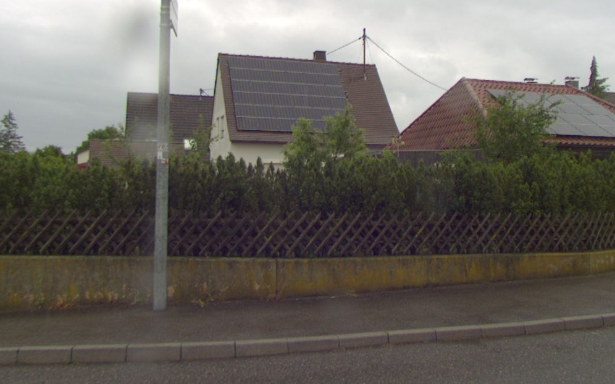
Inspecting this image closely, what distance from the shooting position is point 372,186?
830 cm

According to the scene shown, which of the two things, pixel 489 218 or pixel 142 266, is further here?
pixel 489 218

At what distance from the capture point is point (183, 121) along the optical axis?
168 ft

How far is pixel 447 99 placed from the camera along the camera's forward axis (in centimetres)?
2272

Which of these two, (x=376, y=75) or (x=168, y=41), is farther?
(x=376, y=75)

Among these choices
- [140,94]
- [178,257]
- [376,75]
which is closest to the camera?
[178,257]

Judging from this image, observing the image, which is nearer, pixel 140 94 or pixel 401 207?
pixel 401 207

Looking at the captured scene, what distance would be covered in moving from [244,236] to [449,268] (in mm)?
2924

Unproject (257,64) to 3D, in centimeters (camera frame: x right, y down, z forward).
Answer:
(-276, -676, 3340)

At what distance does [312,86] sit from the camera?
33.3m

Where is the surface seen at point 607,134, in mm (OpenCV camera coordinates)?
(9339, -1738, 19409)

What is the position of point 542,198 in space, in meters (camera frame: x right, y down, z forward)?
(3.62, 0.09, 9.60)

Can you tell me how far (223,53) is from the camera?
1312 inches

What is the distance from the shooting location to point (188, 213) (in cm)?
792

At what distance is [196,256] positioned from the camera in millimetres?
7778

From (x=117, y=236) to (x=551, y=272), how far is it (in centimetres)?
622

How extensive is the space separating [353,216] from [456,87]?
1557 cm

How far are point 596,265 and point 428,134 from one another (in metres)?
13.5

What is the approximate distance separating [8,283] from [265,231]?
331 cm

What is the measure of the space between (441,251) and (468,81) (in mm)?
14296

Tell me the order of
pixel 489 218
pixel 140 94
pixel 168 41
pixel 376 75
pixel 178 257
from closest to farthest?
pixel 168 41, pixel 178 257, pixel 489 218, pixel 376 75, pixel 140 94

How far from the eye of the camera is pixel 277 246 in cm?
785

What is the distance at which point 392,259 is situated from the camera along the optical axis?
8333mm
